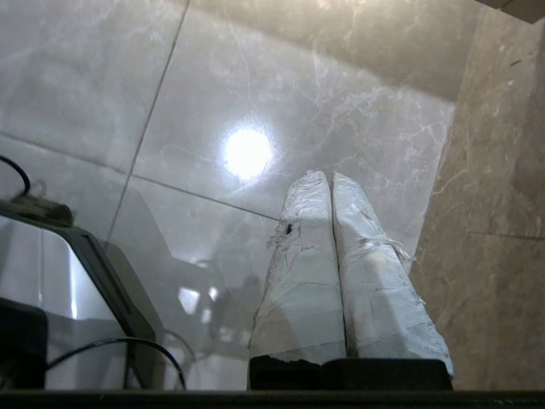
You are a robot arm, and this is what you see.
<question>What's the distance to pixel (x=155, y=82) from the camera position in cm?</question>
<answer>68.5 cm.</answer>
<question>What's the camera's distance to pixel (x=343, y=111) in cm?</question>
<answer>71.5 cm.</answer>
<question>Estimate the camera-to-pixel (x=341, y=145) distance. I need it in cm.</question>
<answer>71.2 cm.</answer>
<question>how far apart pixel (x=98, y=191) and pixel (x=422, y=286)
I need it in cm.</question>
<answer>61.2 cm.</answer>
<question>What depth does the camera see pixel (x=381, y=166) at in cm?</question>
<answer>71.7 cm.</answer>
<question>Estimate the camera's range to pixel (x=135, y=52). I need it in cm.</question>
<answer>68.3 cm.</answer>
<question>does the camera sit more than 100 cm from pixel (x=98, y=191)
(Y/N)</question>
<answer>N.</answer>
